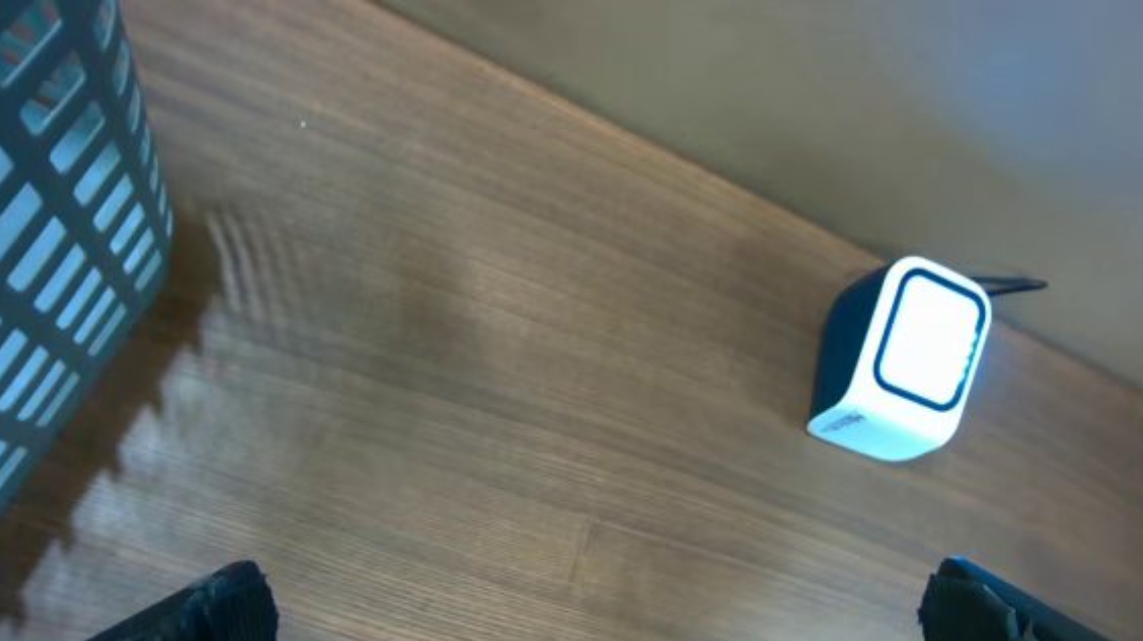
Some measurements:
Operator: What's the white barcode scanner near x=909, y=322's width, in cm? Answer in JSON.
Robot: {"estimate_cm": 10.1}
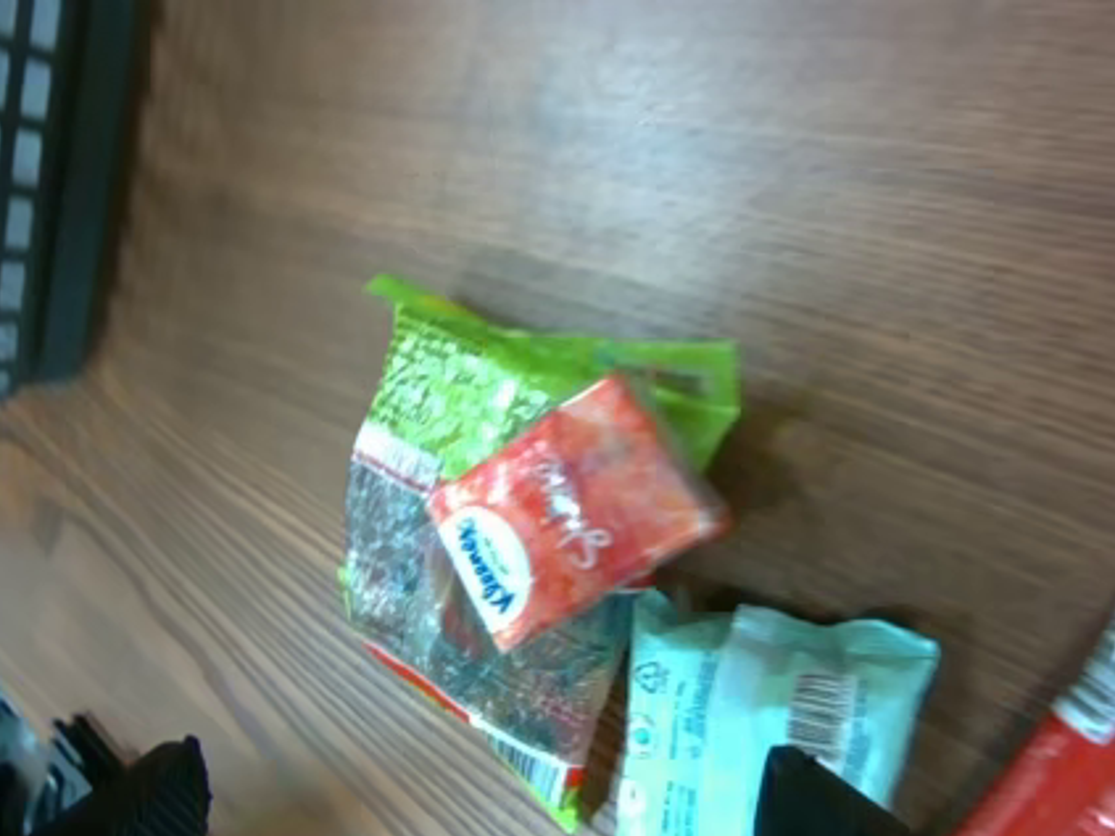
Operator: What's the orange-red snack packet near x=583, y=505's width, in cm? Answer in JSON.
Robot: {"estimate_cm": 5.0}
